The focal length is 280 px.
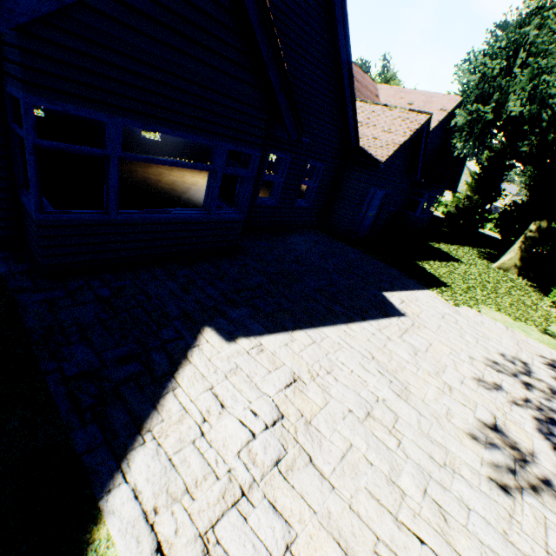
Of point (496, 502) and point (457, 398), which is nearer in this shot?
point (496, 502)

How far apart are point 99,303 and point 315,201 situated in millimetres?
8817

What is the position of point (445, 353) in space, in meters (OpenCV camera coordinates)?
(3.59, 1.61, 5.96)

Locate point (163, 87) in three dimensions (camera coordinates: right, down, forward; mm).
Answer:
(-1798, -3001, 4375)

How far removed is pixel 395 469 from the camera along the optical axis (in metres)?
3.28

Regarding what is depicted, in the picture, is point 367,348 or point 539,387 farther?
point 539,387

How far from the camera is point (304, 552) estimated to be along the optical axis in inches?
93.5

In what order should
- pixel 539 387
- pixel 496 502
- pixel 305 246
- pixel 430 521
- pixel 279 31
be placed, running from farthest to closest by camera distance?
pixel 305 246, pixel 279 31, pixel 539 387, pixel 496 502, pixel 430 521

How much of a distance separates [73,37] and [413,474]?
6.69 m

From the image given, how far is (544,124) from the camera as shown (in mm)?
9047

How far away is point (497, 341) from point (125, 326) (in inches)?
338

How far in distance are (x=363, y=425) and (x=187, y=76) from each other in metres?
5.93

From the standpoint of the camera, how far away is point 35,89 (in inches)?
134

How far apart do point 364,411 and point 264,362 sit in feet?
5.15

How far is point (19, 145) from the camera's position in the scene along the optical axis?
4.30 metres

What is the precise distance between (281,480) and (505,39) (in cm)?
1765

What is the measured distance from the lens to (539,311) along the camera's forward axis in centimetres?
1049

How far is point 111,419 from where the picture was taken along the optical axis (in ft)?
9.43

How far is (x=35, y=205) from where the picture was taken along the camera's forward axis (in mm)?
3947

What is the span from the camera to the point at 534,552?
9.55 feet

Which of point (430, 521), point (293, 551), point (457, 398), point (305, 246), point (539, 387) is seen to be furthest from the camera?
point (305, 246)

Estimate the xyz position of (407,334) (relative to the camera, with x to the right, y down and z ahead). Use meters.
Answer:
(2.89, 1.27, 6.20)

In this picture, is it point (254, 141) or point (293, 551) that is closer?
point (293, 551)
